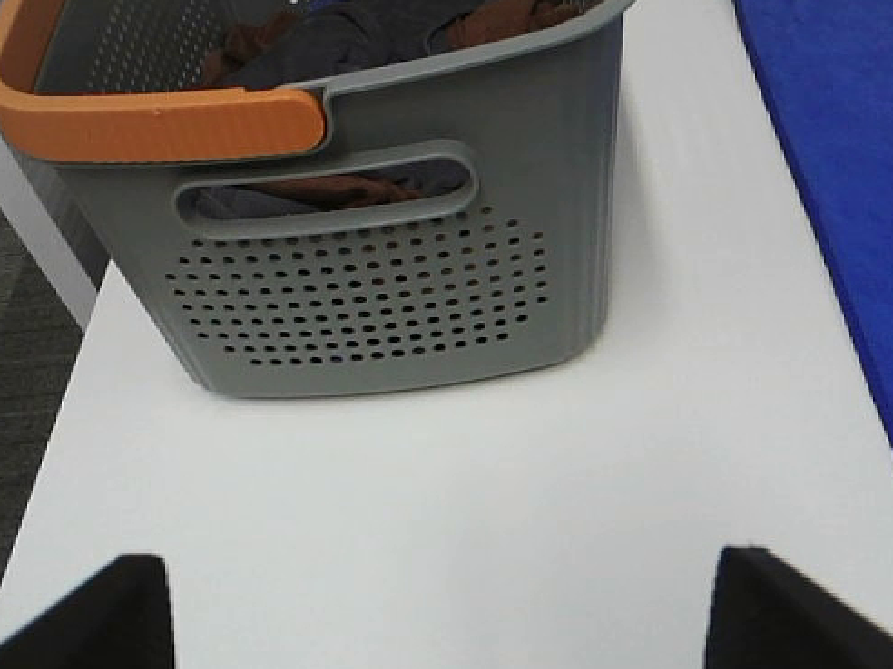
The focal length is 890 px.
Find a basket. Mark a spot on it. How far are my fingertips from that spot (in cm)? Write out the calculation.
Where the fingertips would meet: at (437, 614), depth: about 12.1 cm
Basket: at (474, 281), depth: about 40.5 cm
Forward = object depth - fingertip depth = 40.5 - 12.1 = 28.4 cm
Right of the fingertips: about 1.7 cm
Down from the fingertips: about -7.6 cm
Total distance = sqrt(forward^2 + right^2 + down^2) = sqrt(28.4^2 + 1.7^2 + (-7.6)^2) = 29.4 cm
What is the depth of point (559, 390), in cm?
45.4
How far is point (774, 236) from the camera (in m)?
0.500
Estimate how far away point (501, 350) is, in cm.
44.3
